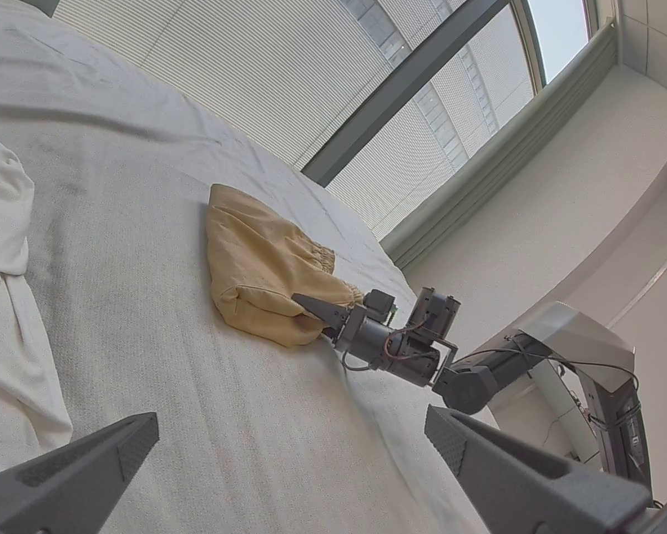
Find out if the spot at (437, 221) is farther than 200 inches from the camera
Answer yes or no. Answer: no
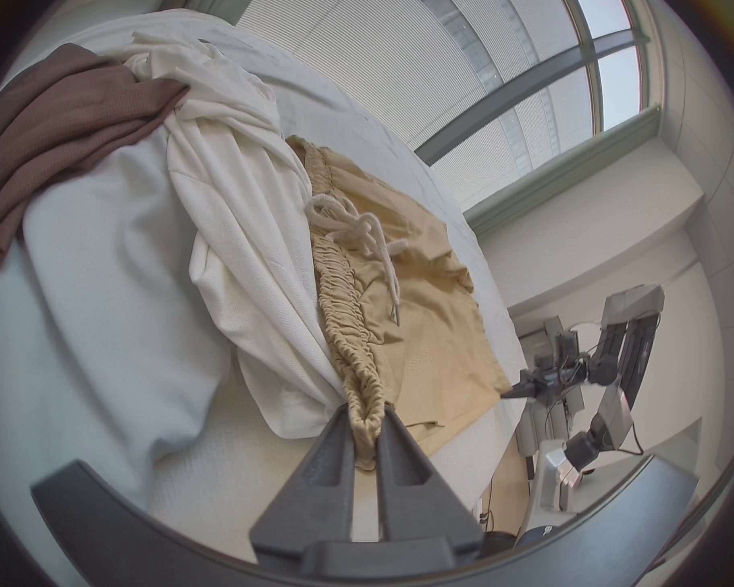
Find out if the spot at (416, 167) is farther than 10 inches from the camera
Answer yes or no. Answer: yes
